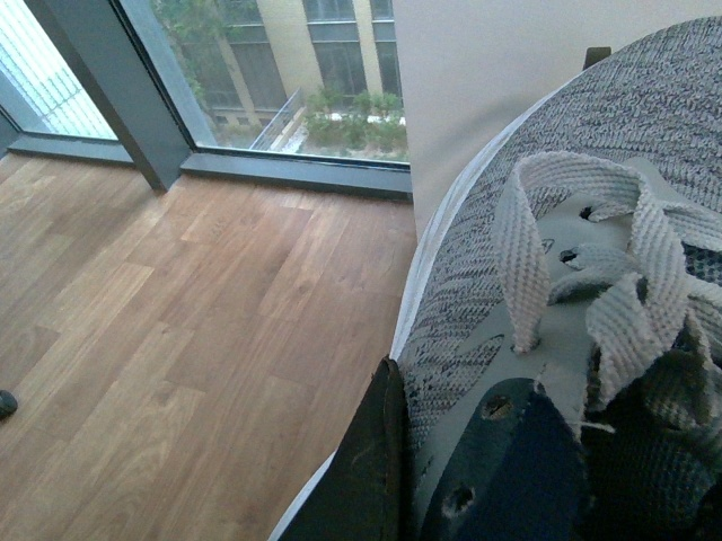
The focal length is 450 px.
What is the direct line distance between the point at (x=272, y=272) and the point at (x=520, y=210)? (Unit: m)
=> 1.037 m or so.
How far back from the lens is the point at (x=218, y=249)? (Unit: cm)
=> The depth is 118.2 cm.
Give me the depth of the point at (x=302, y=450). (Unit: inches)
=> Depth: 30.9 in.
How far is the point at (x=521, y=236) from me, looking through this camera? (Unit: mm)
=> Depth: 79 mm.
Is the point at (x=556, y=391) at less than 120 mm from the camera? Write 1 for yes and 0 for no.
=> 1
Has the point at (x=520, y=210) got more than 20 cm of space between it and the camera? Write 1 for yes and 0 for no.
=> 0
